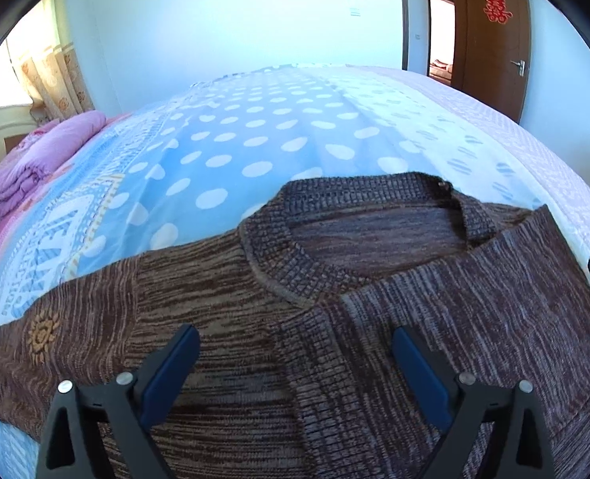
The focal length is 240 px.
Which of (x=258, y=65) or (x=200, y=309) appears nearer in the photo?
(x=200, y=309)

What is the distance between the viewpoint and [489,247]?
5.02 inches

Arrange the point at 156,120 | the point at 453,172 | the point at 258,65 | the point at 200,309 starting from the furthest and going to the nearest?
the point at 258,65
the point at 156,120
the point at 453,172
the point at 200,309

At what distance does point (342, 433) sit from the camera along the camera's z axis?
0.077 metres

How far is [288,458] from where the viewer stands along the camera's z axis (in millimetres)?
73

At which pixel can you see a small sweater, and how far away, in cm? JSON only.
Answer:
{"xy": [340, 306], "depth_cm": 11.8}

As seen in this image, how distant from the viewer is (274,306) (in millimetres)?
124

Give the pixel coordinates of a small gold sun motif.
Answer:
(44, 334)

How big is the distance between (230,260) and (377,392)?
4.45 inches

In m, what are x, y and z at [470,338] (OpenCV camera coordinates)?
(0.091, 0.049, 0.094)

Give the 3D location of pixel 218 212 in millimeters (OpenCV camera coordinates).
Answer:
(-64, -24, 196)

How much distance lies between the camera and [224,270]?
5.69 inches

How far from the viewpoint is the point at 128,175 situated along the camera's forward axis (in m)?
0.268

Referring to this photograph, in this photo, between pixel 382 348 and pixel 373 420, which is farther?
pixel 382 348

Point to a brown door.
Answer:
(495, 48)

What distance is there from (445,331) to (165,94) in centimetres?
216.2

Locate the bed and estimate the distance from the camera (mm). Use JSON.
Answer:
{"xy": [261, 147], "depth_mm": 268}

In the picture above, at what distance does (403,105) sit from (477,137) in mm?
150

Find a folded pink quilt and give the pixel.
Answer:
[35,167]

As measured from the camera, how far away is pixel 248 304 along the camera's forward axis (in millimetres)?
127

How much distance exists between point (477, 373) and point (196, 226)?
21.6cm

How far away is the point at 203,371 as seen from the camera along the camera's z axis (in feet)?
0.340
